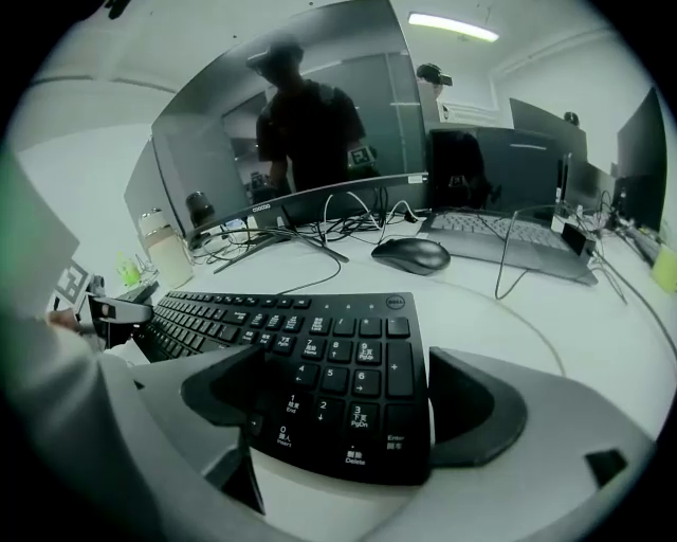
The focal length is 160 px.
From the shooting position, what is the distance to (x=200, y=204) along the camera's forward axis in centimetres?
30.6

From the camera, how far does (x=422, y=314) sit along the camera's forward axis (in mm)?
141

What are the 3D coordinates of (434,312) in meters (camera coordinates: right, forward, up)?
(0.091, 0.139, -0.041)

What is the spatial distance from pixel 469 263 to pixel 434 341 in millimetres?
141

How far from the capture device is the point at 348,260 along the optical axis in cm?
25.5

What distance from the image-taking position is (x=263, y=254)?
359mm

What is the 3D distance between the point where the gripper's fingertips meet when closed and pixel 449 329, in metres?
0.104

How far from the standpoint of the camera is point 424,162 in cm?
20.7

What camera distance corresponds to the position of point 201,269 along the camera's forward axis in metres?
0.389

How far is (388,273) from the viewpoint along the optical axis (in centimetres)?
20.8

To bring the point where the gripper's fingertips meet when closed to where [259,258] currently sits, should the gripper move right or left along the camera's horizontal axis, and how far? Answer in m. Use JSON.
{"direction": "left", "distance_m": 0.176}

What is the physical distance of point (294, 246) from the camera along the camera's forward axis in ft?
1.182

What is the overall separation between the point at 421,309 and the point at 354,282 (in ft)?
0.292

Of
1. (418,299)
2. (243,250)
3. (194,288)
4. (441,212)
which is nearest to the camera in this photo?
(418,299)

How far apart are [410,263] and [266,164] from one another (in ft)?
0.966

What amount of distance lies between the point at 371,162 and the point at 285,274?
0.755 feet

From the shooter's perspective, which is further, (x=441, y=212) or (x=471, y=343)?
(x=441, y=212)

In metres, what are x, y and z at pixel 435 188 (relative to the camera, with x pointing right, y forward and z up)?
(0.245, 0.350, 0.210)

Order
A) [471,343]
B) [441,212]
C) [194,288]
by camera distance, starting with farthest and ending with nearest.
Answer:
[441,212] > [194,288] > [471,343]

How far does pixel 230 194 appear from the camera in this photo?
0.284 metres

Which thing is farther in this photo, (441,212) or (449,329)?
(441,212)

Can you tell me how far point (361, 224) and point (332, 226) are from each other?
102 mm

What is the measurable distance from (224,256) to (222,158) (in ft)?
0.948

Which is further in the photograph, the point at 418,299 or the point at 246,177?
the point at 246,177

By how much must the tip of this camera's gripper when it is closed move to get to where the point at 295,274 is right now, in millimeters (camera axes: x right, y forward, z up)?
(-64, 143, 46)

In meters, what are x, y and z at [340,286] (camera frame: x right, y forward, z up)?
(0.000, 0.204, -0.020)
